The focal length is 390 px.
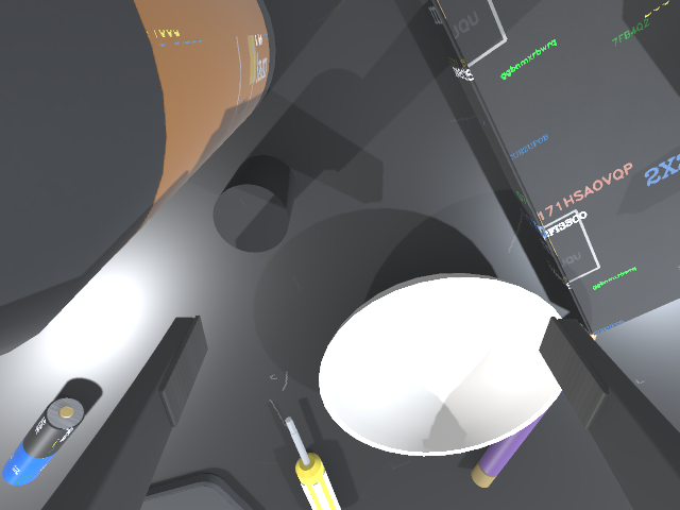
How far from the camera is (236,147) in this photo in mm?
143

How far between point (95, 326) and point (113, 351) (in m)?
0.016

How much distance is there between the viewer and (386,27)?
0.124 metres

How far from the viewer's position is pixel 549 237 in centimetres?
14.6

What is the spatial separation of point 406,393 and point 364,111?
14.2 centimetres

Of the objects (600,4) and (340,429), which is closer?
(600,4)

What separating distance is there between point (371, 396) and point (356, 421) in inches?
0.56

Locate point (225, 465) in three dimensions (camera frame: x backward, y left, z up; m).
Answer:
(-0.243, 0.072, -0.132)

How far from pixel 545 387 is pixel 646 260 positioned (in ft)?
0.225

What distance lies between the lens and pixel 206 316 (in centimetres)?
18.3

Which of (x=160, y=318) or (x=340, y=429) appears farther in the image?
(x=340, y=429)

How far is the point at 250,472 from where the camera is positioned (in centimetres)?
24.7

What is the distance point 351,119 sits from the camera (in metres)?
0.138

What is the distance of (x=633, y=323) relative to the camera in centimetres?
18.9

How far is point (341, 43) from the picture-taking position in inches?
4.97

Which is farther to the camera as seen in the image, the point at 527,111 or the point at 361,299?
the point at 361,299

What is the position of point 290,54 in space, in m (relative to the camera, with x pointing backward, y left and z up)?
(-0.128, 0.016, 0.066)
